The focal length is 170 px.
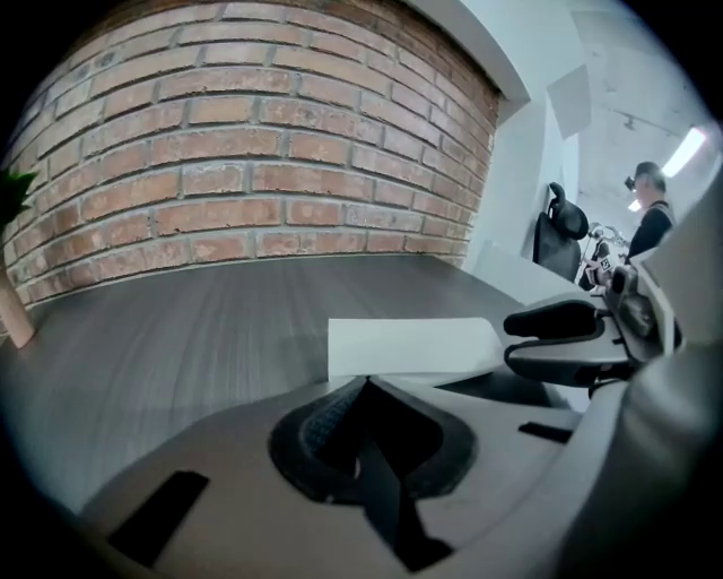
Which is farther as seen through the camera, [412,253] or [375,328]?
[412,253]

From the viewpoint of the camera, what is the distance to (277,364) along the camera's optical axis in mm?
120

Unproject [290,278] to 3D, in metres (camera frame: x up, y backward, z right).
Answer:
(0.017, -0.247, -0.110)

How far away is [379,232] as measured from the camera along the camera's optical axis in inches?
15.40

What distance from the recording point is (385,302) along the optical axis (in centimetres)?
22.7

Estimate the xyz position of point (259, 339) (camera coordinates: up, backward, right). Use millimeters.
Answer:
(-45, -137, -94)

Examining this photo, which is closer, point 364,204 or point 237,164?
point 237,164

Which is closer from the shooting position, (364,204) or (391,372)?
(391,372)

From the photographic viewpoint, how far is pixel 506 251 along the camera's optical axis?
0.354 metres

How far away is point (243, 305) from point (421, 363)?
0.640 feet

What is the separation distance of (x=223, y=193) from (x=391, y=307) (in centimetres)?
32.0

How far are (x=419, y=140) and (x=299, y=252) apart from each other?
0.381 m

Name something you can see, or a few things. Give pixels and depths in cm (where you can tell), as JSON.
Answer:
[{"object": "person", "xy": [649, 209]}, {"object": "case", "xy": [412, 346], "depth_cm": 13.1}]

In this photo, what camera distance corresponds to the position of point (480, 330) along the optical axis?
0.484ft

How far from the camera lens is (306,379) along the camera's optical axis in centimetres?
11.4

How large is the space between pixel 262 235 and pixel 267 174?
107 mm

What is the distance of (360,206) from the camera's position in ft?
1.116

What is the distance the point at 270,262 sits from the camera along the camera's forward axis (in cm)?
28.7
